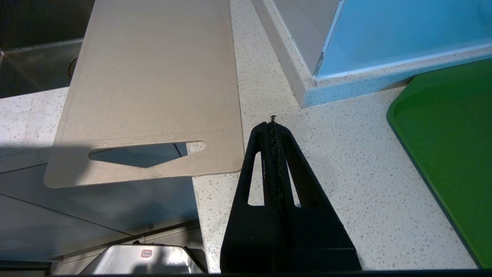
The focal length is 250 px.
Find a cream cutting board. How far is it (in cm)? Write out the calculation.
Location: (154, 77)
Edges: (67, 95), (236, 80)
Apparent span = √((236 − 67)² + (95 − 80)²) = 170 px
True span ≈ 25.6 cm
Distance = focal length × true span ÷ apparent span = 250 × 25.6 ÷ 170 = 37.6 cm
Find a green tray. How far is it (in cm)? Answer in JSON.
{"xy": [449, 154], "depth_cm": 33.6}
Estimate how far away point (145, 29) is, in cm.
43.7
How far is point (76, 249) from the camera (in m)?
0.98
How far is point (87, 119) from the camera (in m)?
0.35
